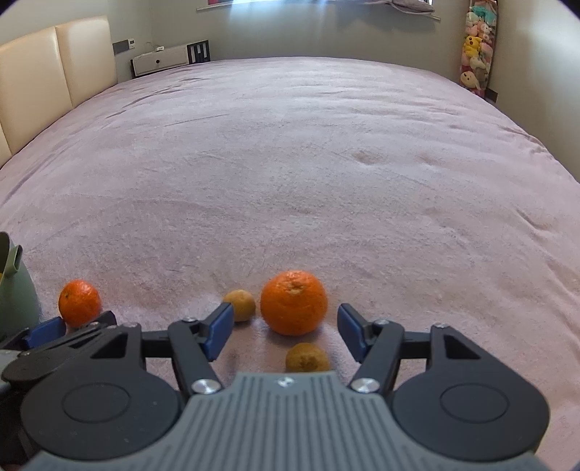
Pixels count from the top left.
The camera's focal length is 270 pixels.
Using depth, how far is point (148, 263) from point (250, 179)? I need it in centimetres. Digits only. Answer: 16.3
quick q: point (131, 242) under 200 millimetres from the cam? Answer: Nope.
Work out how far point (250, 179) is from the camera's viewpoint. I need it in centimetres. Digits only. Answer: 33.4
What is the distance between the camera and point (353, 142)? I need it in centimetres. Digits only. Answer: 39.9
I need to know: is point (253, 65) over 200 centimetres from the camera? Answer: Nope.
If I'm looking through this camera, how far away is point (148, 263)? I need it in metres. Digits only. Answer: 0.243
